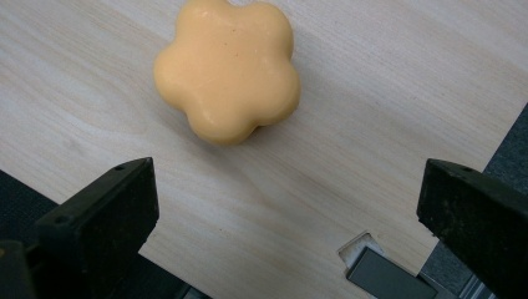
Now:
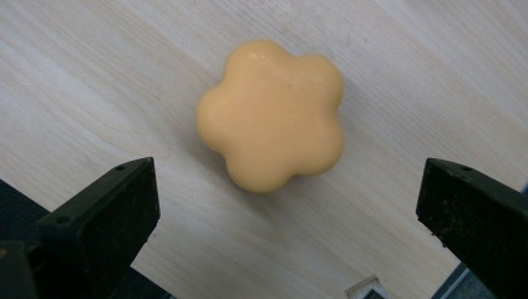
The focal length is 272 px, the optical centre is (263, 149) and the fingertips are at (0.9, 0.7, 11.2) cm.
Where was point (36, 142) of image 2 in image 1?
[26, 131]
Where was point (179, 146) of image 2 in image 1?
[154, 118]
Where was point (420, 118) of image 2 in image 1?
[389, 62]
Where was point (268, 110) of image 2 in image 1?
[215, 56]
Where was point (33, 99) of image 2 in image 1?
[20, 91]
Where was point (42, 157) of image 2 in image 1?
[32, 143]
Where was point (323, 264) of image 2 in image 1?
[309, 224]
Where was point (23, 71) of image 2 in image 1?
[10, 67]
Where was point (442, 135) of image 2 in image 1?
[416, 75]
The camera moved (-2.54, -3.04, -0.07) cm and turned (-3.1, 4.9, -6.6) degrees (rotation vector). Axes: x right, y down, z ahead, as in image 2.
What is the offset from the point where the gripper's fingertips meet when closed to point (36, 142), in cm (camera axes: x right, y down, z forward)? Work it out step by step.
Same point in image 1: (26, 131)
Lens distortion: small
With the camera's turn undone = (26, 131) rotated by (3.1, -4.9, 6.6) degrees = (-16, 83)
Parallax in y = 83 - 142 = -59 px
Pixels from centre = 83 - 149 = -66 px
Depth = (focal length * move down - pixels from centre * move ahead) / parallax = (272 * (-3.04) - (-66) * (-0.07)) / (-59) = (-826.88 - 4.62) / (-59) = -831.5 / (-59) = 14.1 cm
Right of the camera = (x - centre x) * depth / focal length = (36 - 263) * 14.1 / 272 = -11.8 cm
Down from the camera = (y - centre y) * depth / focal length = (142 - 149) * 14.1 / 272 = -0.4 cm
Offset = (right, down, depth) - fingertips = (-11.8, -0.4, 14.1) - (0.9, 0.7, 11.2) = (-12.7, -1.1, 2.9) cm
If I closed now, would that point be between the fingertips? no
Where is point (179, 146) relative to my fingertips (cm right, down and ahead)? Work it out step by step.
Same point in image 1: (154, 118)
Lens distortion: small
With the camera's turn undone = (154, 118) rotated by (3.1, -4.9, 6.6) degrees = (130, 87)
Parallax in y = 87 - 146 = -59 px
Pixels from centre = 87 - 149 = -62 px
Depth = (focal length * move down - pixels from centre * move ahead) / parallax = (272 * (-3.04) - (-62) * (-0.07)) / (-59) = (-826.88 - 4.34) / (-59) = -831.22 / (-59) = 14.1 cm
Right of the camera = (x - centre x) * depth / focal length = (179 - 263) * 14.1 / 272 = -4.4 cm
Down from the camera = (y - centre y) * depth / focal length = (146 - 149) * 14.1 / 272 = -0.2 cm
Offset = (right, down, depth) - fingertips = (-4.4, -0.2, 14.1) - (0.9, 0.7, 11.2) = (-5.3, -0.9, 2.9) cm
If I closed now, would that point be between the fingertips? no
